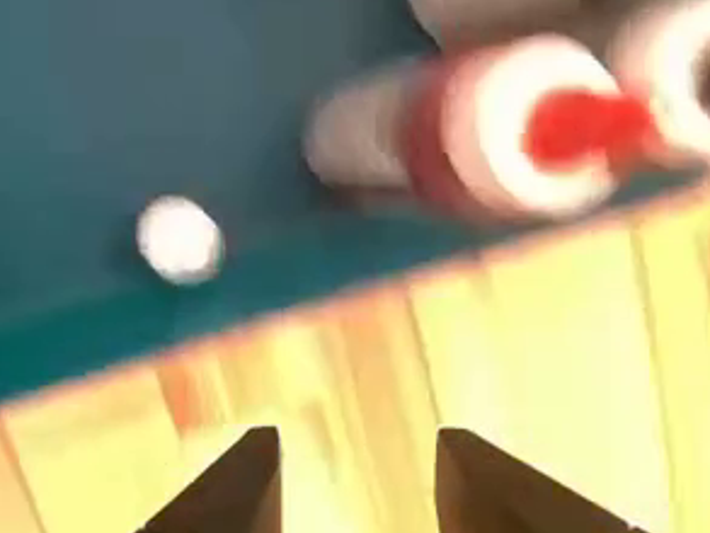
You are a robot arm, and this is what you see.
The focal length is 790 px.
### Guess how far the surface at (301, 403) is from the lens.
Somewhere near 23.5 cm.

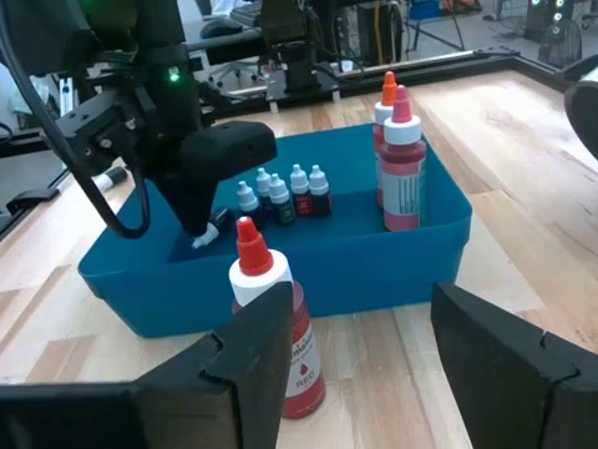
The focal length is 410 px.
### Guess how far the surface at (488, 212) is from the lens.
Somewhere near 35.0 cm.

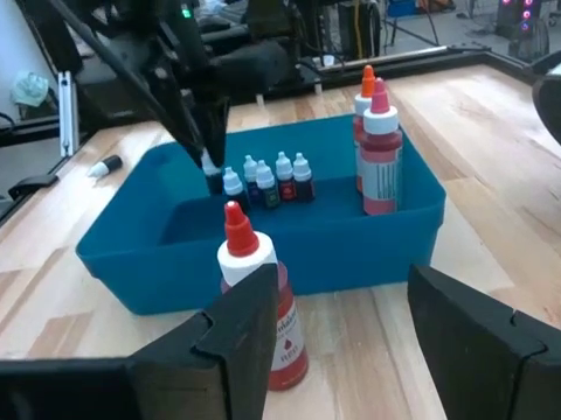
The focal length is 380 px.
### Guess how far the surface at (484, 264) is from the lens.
Somewhere near 27.4 cm.

